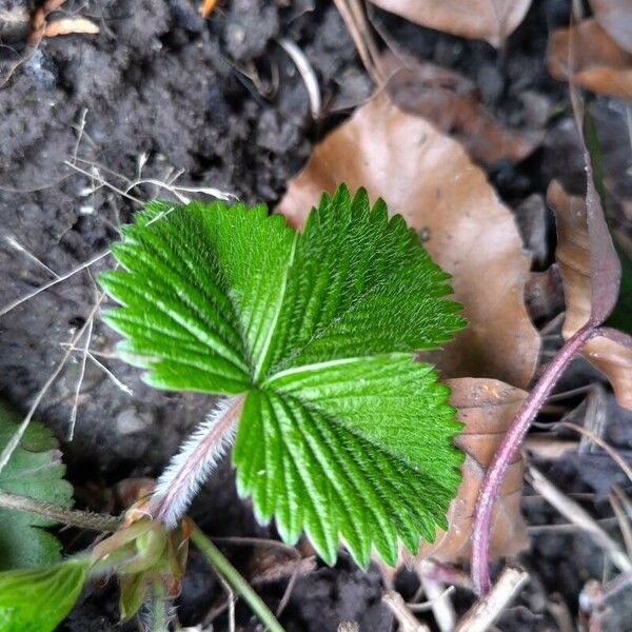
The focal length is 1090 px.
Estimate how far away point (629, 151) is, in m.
0.194
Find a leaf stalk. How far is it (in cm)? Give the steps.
Position in the image: (512, 451)
Opposite edges: (474, 586), (590, 320)
Size in pixels = √((590 - 474)² + (586 - 320)²) = 290 px
True size ≈ 4.4 cm
Depth = focal length · true size / size in pixels = 1090 · 4.4 / 290 = 16.5 cm
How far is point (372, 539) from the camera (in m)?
0.151
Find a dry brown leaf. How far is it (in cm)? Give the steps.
Position in the image: (442, 228)
Opposite edges: (352, 118), (535, 360)
Size in pixels = √((535 - 352)² + (360 - 118)²) = 303 px
True size ≈ 5.0 cm
Depth = focal length · true size / size in pixels = 1090 · 5.0 / 303 = 18.0 cm
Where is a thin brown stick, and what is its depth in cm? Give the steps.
Position in the image: (494, 600)
Opposite edges: (465, 631), (524, 569)
Size in pixels = √((524 - 465)² + (631 - 569)²) = 86 px
True size ≈ 1.3 cm
Depth = focal length · true size / size in pixels = 1090 · 1.3 / 86 = 16.5 cm
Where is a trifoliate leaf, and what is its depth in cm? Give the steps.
Position in the image: (305, 360)
Opposite edges: (173, 205), (445, 525)
Size in pixels = √((445 - 173)² + (525 - 205)²) = 420 px
True size ≈ 5.9 cm
Depth = focal length · true size / size in pixels = 1090 · 5.9 / 420 = 15.3 cm
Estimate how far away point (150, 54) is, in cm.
17.1
